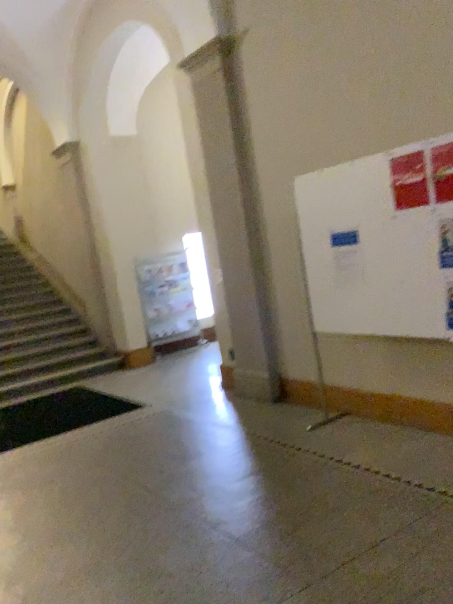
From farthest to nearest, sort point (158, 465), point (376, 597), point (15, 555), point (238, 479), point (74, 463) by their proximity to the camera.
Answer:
point (74, 463)
point (158, 465)
point (238, 479)
point (15, 555)
point (376, 597)

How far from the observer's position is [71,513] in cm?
359

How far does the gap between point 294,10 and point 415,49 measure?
122cm

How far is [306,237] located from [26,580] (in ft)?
9.84

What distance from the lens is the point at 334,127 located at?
176 inches

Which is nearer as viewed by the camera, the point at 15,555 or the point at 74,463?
the point at 15,555

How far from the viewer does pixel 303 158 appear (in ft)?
15.8

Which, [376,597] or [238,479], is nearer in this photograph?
[376,597]

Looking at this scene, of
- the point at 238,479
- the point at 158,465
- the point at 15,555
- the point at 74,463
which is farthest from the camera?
the point at 74,463

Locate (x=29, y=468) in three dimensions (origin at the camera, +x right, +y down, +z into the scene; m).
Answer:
(-1.49, 1.26, 4.49)

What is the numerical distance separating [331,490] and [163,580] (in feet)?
3.65

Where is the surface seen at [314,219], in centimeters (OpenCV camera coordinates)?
(67, -62, 448)

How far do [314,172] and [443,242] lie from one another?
126 cm

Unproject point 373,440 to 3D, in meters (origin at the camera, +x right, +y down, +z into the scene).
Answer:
(1.00, 0.95, 4.05)

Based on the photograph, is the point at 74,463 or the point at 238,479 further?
the point at 74,463

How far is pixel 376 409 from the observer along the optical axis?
4.54m

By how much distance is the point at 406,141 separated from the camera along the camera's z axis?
3.96 m

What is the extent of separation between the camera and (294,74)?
4689 millimetres

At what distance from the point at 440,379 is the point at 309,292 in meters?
1.19

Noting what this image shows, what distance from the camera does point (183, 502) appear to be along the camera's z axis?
352 centimetres

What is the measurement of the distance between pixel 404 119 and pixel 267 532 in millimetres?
2752

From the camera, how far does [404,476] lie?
339 cm

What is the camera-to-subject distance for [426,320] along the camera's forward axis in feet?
12.3
